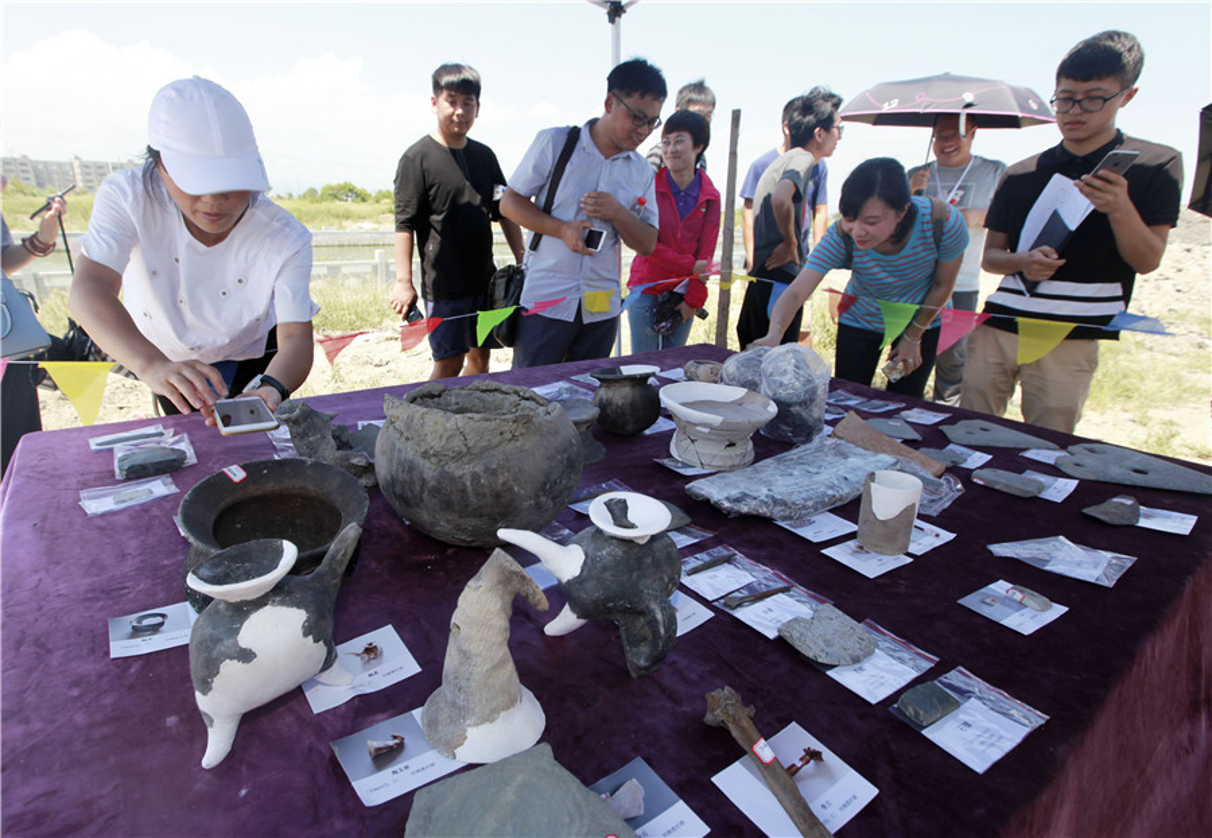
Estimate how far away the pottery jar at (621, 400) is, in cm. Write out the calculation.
Edge pixels: (626, 365), (626, 436)
Real size ≈ 23.5 cm
Size in the image = 436 - 365 = 71 px
Focal length ≈ 630 px
Distance from the camera = focal length × real size / size in the image = 630 × 23.5 / 71 = 208.5 cm
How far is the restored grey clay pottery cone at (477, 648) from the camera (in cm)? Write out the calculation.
Edge pixels: (511, 556), (445, 756)
Real size ≈ 30.8 cm
Size in the image = √((511 - 445)² + (756 - 556)²) = 211 px
Distance from the camera = focal length × real size / size in the image = 630 × 30.8 / 211 = 92.0 cm
